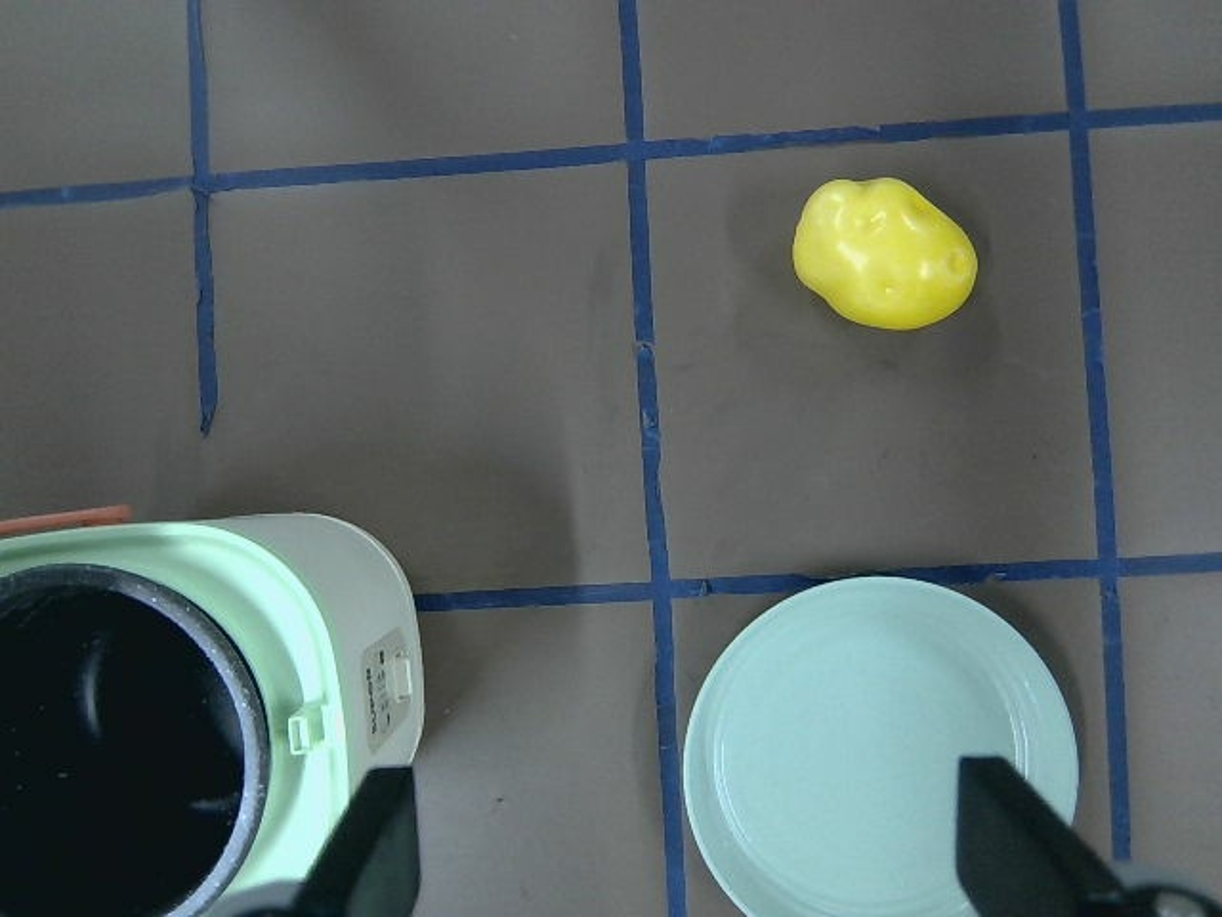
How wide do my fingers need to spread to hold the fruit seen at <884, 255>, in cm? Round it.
It measures about 9 cm.
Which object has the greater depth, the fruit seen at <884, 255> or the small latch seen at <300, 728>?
The fruit.
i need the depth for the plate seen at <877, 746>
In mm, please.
Roughly 467 mm from the viewpoint.
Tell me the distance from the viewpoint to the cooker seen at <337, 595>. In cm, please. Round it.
I'd estimate 35 cm.
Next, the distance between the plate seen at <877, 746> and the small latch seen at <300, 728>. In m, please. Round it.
Close to 0.30 m.
